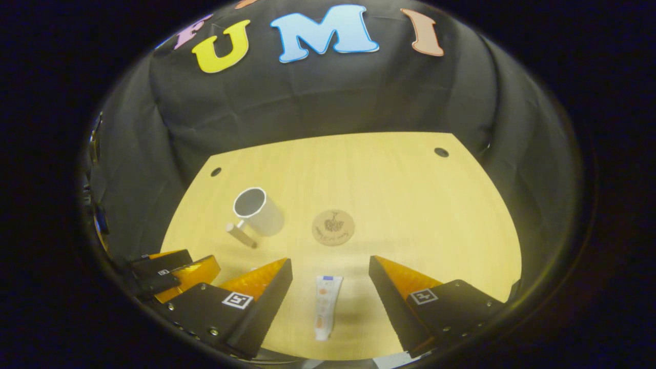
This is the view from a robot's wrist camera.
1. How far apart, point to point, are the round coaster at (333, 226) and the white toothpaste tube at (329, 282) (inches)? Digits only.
5.4
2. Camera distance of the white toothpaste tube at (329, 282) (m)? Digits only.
0.281
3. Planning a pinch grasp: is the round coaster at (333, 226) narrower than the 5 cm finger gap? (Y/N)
N
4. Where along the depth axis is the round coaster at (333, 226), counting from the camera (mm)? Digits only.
358
